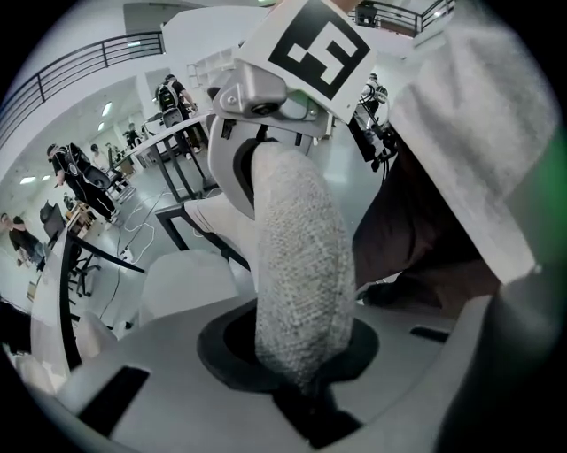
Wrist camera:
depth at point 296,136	114mm
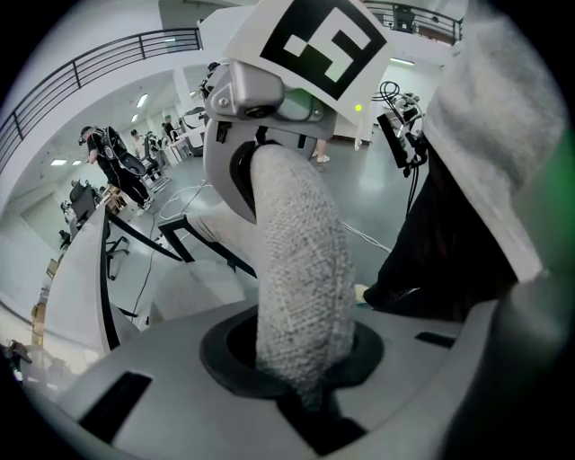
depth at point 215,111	83mm
